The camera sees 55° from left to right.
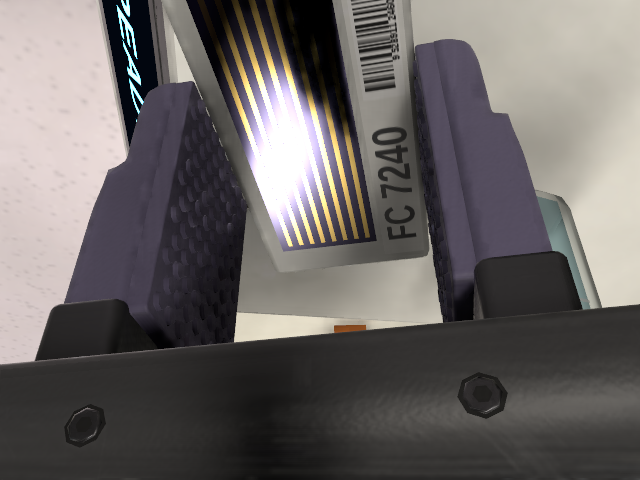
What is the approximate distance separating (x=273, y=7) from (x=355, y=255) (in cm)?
7.3

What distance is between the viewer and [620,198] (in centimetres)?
30.3

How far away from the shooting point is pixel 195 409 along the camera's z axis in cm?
6.7

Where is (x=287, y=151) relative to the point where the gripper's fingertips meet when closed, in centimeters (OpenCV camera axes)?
(-0.7, 0.3, 0.0)

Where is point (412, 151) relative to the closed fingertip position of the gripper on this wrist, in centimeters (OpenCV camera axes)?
(2.0, 0.3, 0.0)

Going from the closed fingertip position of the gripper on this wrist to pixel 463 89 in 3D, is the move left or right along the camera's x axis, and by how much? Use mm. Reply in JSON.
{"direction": "right", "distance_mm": 24}

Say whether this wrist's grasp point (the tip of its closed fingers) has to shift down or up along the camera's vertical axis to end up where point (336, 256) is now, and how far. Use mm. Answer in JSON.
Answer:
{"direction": "down", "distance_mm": 26}

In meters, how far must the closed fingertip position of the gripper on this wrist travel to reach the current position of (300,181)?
0.01

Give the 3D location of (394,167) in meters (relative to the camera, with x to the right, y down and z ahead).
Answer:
(0.016, -0.016, 0.134)

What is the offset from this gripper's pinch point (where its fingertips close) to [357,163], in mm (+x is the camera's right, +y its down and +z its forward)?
(8, 5, 3)

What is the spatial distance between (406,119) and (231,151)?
3.7 centimetres

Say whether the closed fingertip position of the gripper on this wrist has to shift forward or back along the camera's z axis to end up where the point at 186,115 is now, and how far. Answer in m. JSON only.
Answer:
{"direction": "back", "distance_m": 0.018}

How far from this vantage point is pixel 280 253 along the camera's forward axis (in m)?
0.16

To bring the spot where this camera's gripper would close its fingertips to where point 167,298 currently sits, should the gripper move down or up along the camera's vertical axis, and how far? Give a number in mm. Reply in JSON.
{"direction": "down", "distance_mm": 31}

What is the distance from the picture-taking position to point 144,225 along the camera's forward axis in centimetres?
9.6

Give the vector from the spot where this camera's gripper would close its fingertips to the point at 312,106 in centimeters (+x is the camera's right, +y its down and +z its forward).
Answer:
(-0.1, -0.4, -0.9)

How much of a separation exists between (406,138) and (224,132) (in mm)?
38

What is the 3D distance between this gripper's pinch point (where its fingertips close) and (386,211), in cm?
2.7

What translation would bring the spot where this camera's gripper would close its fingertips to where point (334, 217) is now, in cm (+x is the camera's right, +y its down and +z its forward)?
(0.4, 1.7, 1.7)

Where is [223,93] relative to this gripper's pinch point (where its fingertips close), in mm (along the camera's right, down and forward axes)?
(-18, -6, -12)
